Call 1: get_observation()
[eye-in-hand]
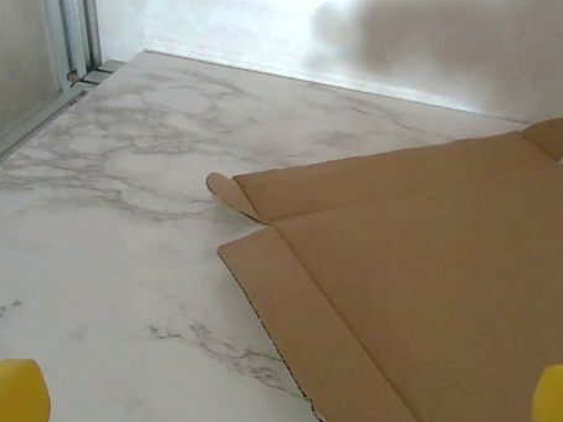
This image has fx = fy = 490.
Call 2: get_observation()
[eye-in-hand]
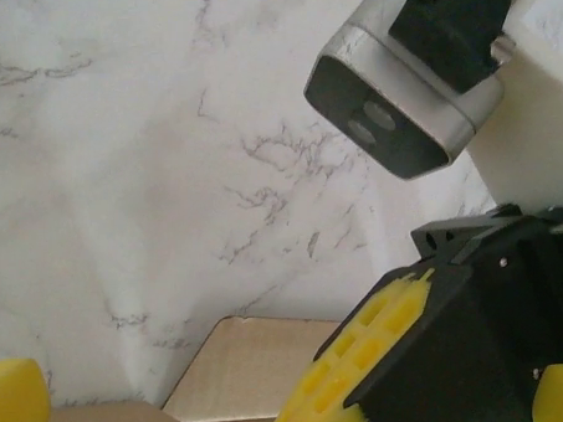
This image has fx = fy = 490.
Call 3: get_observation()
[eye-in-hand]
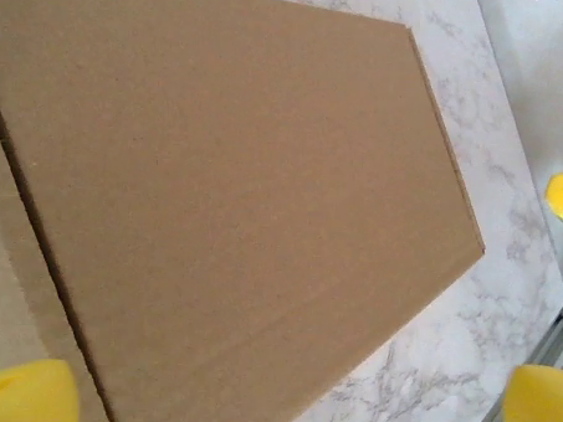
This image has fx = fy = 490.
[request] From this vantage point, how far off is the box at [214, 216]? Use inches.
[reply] The depth of the box at [214, 216] is 6.5 in.
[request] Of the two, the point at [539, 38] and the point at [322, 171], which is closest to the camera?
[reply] Of the point at [539, 38] and the point at [322, 171], the camera is closer to the point at [322, 171].
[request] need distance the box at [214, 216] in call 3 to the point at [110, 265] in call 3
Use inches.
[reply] Measured in 3D, the distance from the box at [214, 216] in call 3 to the point at [110, 265] in call 3 is 1.6 in.
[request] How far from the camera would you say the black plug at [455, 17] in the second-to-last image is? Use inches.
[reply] Relative to the camera, the black plug at [455, 17] in the second-to-last image sits at a depth of 4.0 in.
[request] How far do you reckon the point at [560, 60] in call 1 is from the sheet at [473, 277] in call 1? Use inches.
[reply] The Euclidean distance from the point at [560, 60] in call 1 to the sheet at [473, 277] in call 1 measures 10.5 in.
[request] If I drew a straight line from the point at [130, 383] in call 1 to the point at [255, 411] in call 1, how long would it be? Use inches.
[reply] Straight-line distance, the point at [130, 383] in call 1 to the point at [255, 411] in call 1: 2.1 in.
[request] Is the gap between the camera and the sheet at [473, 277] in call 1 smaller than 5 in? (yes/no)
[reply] no
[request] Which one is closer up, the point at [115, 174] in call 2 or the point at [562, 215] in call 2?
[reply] Of the point at [115, 174] in call 2 and the point at [562, 215] in call 2, the shallower in depth is the point at [562, 215] in call 2.
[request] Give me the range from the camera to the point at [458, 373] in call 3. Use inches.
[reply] As far as I can tell, the point at [458, 373] in call 3 is 14.4 in from the camera.
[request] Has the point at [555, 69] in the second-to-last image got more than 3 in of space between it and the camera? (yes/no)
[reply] yes
